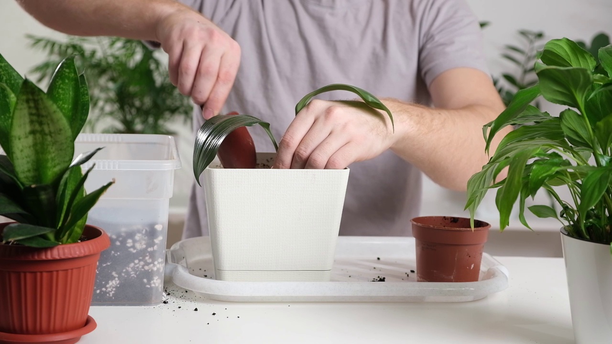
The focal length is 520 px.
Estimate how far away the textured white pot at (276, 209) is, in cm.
67.4
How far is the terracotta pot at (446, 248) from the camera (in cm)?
70.3
